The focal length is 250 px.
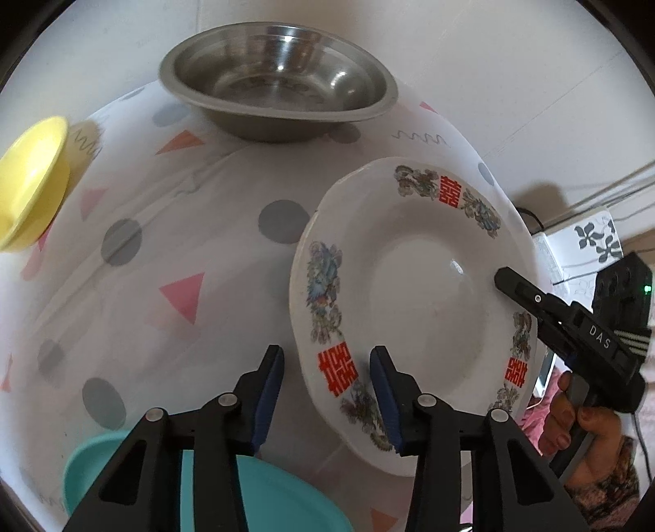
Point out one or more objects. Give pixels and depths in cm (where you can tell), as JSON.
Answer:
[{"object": "steel bowl", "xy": [278, 82], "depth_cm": 17.0}, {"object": "white plate", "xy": [414, 303], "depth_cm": 15.3}, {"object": "patterned box", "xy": [590, 246]}, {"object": "teal plate", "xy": [254, 499]}, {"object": "patterned tablecloth", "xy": [164, 254], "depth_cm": 11.8}, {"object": "yellow bowl", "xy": [29, 184]}]

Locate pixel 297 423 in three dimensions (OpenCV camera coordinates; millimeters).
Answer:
(-15, 76, 120)

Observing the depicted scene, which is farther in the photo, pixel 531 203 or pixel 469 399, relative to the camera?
pixel 531 203

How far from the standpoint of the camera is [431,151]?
8.01 inches

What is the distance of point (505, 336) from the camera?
0.509 feet

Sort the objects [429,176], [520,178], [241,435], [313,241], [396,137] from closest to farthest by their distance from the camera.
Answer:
[241,435]
[313,241]
[429,176]
[396,137]
[520,178]

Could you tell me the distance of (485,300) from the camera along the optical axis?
0.167 meters

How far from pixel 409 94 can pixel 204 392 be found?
1.106ft

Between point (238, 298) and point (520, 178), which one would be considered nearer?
point (238, 298)

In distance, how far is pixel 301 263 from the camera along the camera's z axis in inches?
4.10

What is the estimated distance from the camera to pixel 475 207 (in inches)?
6.33

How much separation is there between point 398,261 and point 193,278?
0.399 feet

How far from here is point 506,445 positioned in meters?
0.048

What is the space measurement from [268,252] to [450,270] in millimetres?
127

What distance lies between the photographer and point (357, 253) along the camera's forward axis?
131mm

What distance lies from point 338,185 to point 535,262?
0.276 m

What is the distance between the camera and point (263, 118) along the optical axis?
0.368 ft

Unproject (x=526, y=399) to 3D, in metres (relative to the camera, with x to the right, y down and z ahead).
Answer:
(0.210, 0.120, 0.177)
